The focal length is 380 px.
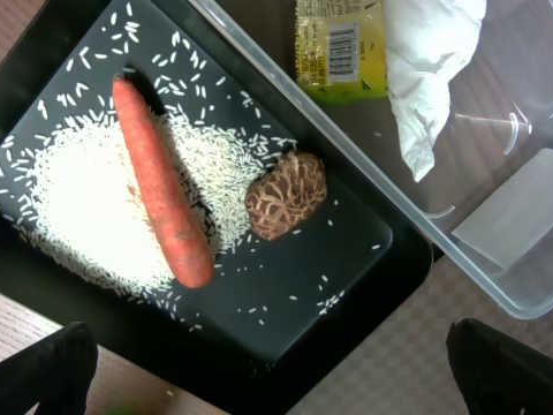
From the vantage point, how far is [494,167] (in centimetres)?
28.8

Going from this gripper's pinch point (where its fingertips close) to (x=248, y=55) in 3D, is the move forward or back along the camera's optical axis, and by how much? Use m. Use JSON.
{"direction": "forward", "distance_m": 0.064}

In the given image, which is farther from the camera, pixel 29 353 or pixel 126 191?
pixel 126 191

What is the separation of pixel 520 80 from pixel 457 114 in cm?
5.1

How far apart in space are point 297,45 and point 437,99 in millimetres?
96

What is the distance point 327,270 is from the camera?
29.1cm

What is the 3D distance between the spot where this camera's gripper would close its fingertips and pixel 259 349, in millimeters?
227

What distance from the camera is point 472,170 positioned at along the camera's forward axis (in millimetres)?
286

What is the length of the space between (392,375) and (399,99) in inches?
9.81

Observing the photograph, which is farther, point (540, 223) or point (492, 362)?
point (540, 223)

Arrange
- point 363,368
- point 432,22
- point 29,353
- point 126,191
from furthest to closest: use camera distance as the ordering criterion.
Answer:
point 363,368 → point 126,191 → point 432,22 → point 29,353

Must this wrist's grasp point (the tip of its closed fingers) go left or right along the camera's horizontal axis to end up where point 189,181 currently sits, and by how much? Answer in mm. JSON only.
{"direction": "left", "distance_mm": 55}

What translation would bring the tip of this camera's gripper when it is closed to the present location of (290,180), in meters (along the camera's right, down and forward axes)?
(0.011, -0.051, 0.143)

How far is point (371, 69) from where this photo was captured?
0.220m

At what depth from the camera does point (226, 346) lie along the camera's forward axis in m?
0.298

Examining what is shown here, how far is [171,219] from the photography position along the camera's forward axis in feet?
0.738

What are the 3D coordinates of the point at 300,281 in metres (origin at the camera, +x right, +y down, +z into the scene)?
(0.018, 0.058, 0.290)

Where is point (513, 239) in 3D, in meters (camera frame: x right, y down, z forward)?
(0.158, 0.021, 0.250)

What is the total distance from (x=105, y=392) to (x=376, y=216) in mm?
254

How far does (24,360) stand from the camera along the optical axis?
7.1 cm

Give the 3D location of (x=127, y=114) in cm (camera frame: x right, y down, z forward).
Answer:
(-8.3, -5.2, 20.7)

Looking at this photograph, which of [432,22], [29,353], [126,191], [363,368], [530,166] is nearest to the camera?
[29,353]

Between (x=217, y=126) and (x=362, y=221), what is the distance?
0.420 ft

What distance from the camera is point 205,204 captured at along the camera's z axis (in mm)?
253

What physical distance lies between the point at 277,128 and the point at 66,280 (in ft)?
0.570

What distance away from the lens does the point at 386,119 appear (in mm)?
259
